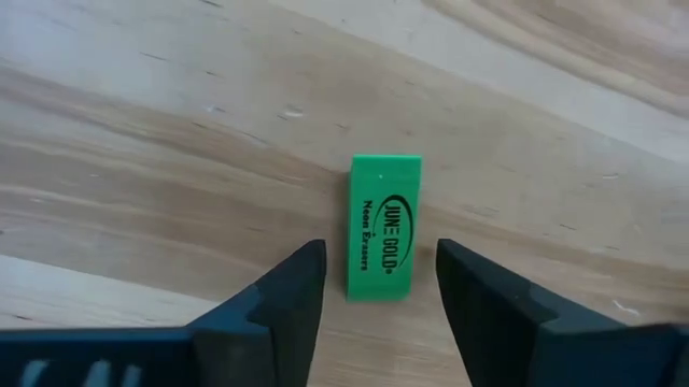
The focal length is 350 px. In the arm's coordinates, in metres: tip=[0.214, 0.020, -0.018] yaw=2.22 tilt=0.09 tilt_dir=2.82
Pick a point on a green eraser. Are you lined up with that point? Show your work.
Green eraser: at (384, 225)
Going straight down, the gripper lands at: (385, 254)
Error right in the image ≈ -0.001 m
Error up in the image ≈ 0.012 m
Image right, in the arm's axes = (cos(yaw), sin(yaw)) = (cos(2.22), sin(2.22)) = (-0.605, 0.797)
Image up, in the arm's axes = (-sin(yaw), cos(yaw)) = (-0.797, -0.605)
Move = error right * image right + error up * image up = -0.001 * (-0.605, 0.797) + 0.012 * (-0.797, -0.605) = (-0.009, -0.008) m
Goal = tip + move = (0.214, 0.020) + (-0.009, -0.008) = (0.205, 0.012) m
Length of the move = sqrt((-0.009)^2 + (-0.008)^2) = 0.012 m
Lined up (within 0.02 m)? 0.012 < 0.02, so yes
